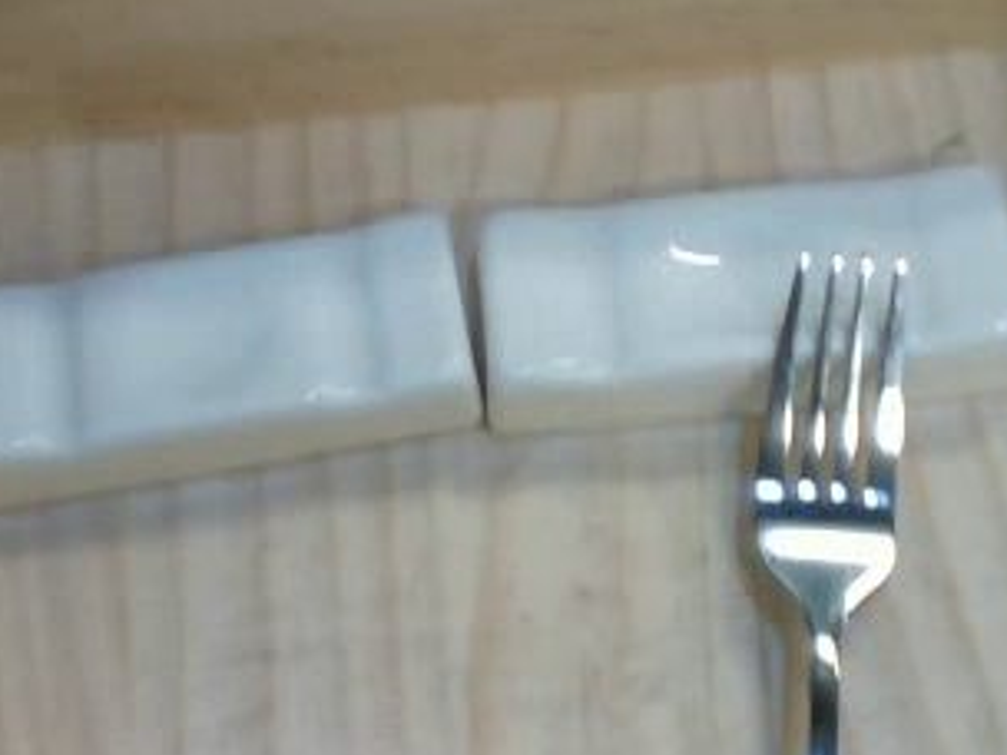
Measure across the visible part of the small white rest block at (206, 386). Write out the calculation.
Real size ≈ 4.4 cm
Edge pixels: (185, 256), (221, 472)
Size in the image = √((221 - 185)² + (472 - 256)²) = 219 px
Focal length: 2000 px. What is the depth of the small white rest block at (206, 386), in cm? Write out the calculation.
Depth = focal length · real size / size in the image = 2000 · 4.4 / 219 = 40.2 cm
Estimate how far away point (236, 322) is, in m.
0.395
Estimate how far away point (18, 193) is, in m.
0.430
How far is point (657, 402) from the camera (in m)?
0.392
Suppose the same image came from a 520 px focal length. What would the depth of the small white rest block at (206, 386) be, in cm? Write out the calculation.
Depth = focal length · real size / size in the image = 520 · 4.4 / 219 = 10.4 cm
